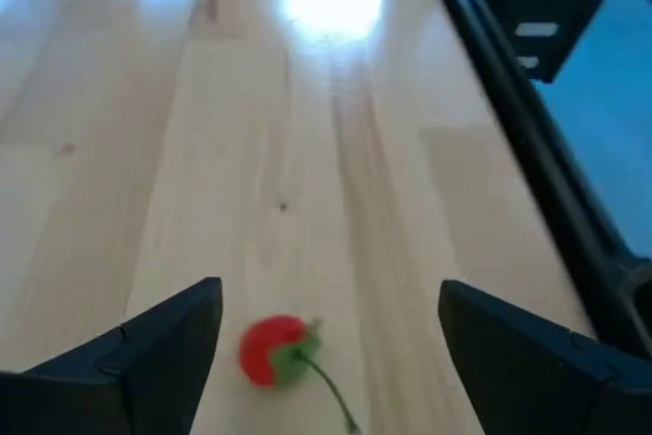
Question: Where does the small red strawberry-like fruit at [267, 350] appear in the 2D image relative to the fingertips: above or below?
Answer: The small red strawberry-like fruit at [267, 350] appears below the fingertips in the 2D image.

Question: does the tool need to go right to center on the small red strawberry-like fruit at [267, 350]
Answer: No.

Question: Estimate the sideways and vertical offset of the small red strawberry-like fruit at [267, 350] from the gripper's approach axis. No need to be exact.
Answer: Move 2 cm left and 4 cm down.

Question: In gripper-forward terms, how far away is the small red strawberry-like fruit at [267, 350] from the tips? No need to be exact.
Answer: Close to 2 cm.

